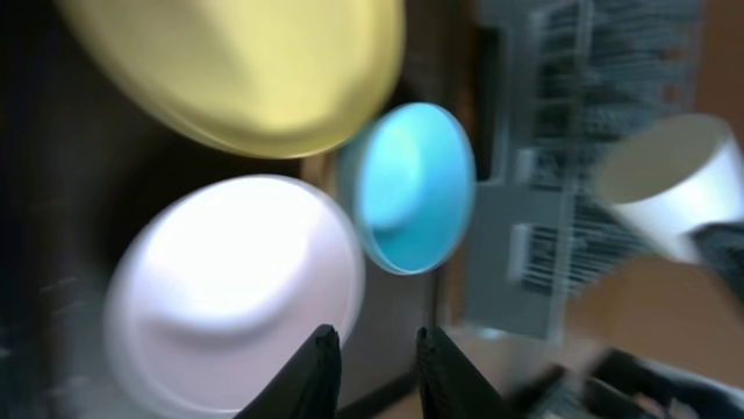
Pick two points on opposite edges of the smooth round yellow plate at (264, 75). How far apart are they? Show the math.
Real size ≈ 16.5 cm
Edges: (114, 79), (395, 79)
Size in pixels = 395 - 114 = 281 px
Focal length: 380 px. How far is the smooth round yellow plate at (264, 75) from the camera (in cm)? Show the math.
Distance from the camera = focal length * real size / size in pixels = 380 * 16.5 / 281 = 22.3 cm
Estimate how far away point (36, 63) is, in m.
0.16
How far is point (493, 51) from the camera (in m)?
0.35
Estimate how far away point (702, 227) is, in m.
0.23
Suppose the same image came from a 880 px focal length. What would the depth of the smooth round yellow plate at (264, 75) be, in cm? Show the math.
Distance from the camera = focal length * real size / size in pixels = 880 * 16.5 / 281 = 51.7 cm
